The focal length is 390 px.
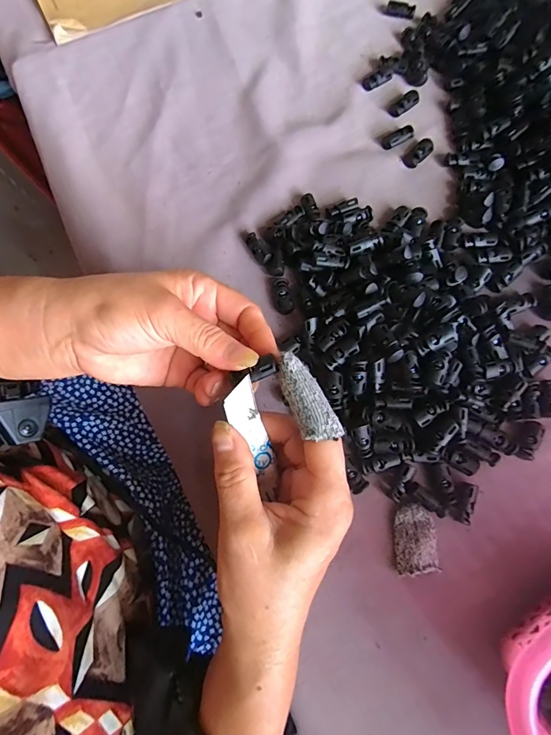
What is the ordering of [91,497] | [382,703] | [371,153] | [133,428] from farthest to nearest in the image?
1. [133,428]
2. [371,153]
3. [91,497]
4. [382,703]

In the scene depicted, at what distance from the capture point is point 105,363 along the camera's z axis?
0.23 metres

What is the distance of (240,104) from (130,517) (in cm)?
38.9

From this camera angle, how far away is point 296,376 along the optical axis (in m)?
0.21

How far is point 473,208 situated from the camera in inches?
12.25

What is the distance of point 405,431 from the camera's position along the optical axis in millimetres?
270

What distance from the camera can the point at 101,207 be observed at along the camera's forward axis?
13.14 inches

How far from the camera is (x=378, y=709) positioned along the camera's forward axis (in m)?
0.24

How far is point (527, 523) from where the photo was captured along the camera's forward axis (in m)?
0.27

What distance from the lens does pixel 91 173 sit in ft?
1.13

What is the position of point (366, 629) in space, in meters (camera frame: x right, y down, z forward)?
(0.060, 0.173, 0.256)

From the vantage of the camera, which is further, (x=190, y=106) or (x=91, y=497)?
(x=190, y=106)

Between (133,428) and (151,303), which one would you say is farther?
(133,428)

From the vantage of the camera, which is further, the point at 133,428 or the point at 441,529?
the point at 133,428

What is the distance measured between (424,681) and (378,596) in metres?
0.06

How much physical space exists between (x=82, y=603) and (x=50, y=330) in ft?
0.54

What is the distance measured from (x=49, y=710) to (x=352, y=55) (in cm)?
52.9

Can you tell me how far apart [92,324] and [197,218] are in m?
0.17

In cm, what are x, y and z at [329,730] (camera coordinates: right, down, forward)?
(3.4, 22.6, 24.2)

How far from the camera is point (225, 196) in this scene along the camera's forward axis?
33.8 centimetres

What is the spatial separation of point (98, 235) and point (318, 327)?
8.02 inches

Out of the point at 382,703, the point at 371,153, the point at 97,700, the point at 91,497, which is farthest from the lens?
the point at 371,153

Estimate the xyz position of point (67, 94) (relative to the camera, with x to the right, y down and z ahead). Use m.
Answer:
(-0.198, -0.260, 0.369)
